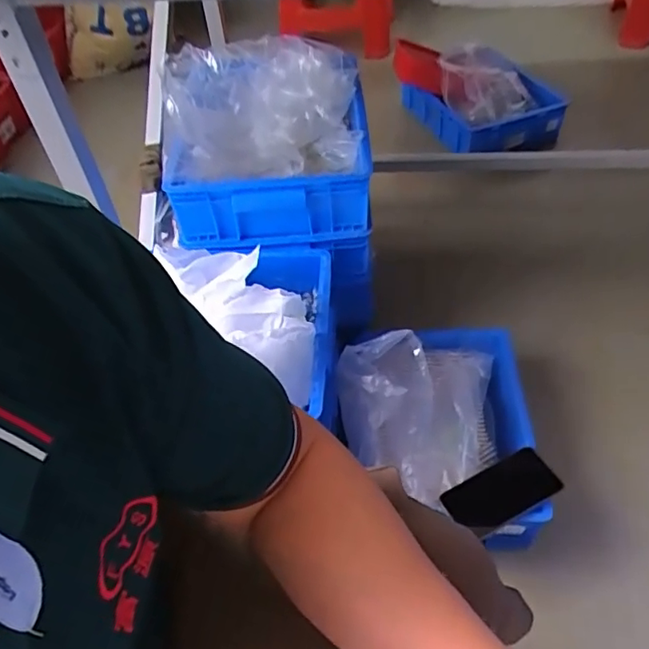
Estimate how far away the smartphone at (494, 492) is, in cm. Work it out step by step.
Edge pixels: (454, 520), (547, 465)
True size across the line of sight ≈ 15.1 cm
Size in the image = √((547 - 454)² + (520 - 465)²) = 108 px
Focal length ≈ 560 px
Depth = focal length × true size / size in the image = 560 × 15.1 / 108 = 78.3 cm
